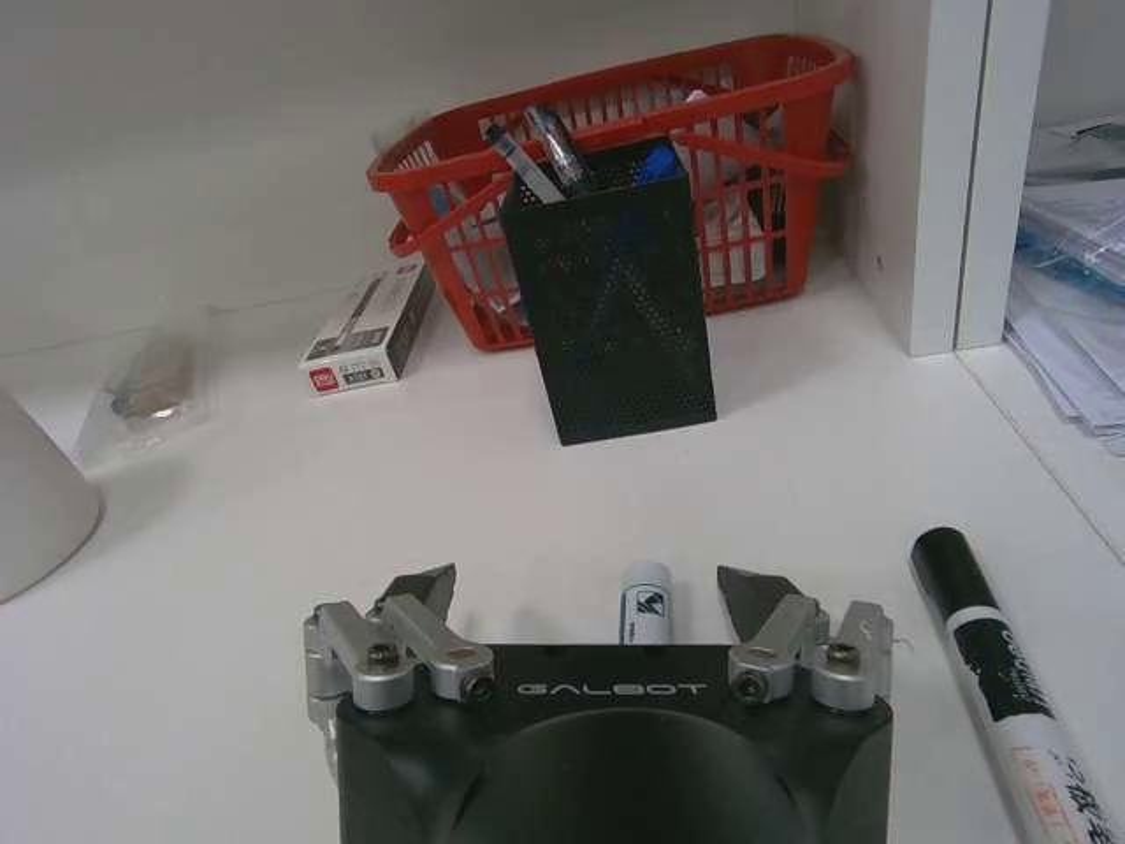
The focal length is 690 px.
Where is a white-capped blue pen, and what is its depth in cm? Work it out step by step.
Location: (644, 603)
Edge pixels: (621, 603), (672, 603)
Span in the image = 672 - 621 = 51 px
True span: about 1.6 cm
Distance from the camera = focal length * true span / span in the image = 690 * 1.6 / 51 = 21.6 cm
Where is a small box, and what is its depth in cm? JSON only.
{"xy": [370, 329], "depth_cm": 42.3}
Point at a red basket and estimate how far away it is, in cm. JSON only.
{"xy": [704, 141], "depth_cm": 30.6}
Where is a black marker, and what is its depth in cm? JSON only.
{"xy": [995, 691], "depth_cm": 16.5}
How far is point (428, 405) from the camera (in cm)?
37.6
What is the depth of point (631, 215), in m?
0.248
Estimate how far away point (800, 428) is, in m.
0.283
